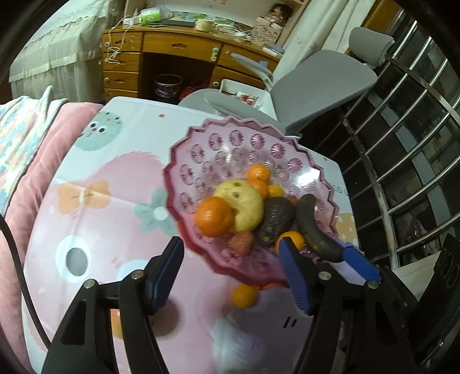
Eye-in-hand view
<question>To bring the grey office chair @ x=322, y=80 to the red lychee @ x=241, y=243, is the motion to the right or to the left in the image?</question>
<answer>left</answer>
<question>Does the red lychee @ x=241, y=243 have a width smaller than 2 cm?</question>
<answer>No</answer>
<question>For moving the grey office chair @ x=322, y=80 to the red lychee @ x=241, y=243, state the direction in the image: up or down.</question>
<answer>down</answer>
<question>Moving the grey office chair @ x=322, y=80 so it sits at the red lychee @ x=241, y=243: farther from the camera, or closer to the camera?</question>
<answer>closer</answer>
